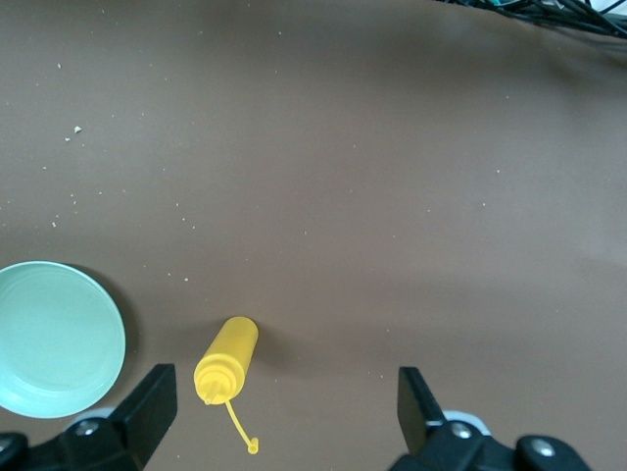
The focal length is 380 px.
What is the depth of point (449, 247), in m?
0.49
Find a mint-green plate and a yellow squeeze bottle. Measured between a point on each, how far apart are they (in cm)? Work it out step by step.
Mint-green plate: at (62, 328), depth ≈ 48.2 cm
Yellow squeeze bottle: at (220, 372), depth ≈ 34.9 cm
Gap across the image ≈ 23.8 cm
Depth gap = 48.2 − 34.9 = 13.3 cm
Total distance = √(gap across the image² + depth gap²) = √(23.8² + 13.3²) = 27.3 cm
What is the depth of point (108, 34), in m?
0.46
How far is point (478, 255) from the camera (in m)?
0.49
